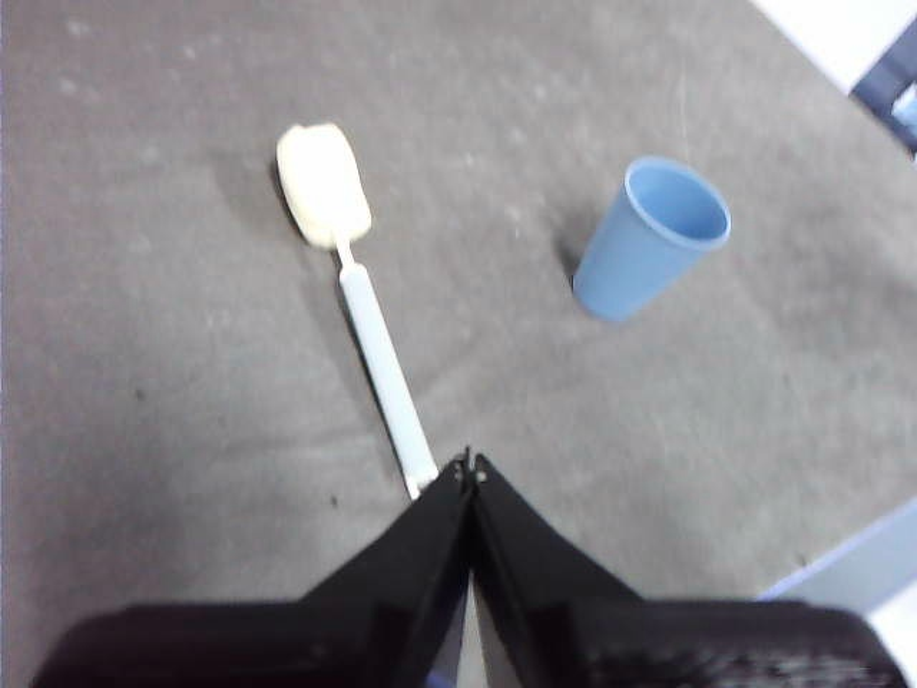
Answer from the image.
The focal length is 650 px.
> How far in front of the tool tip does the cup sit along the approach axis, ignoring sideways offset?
0.311 meters
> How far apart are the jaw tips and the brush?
0.286 meters
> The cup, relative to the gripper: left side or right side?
Right
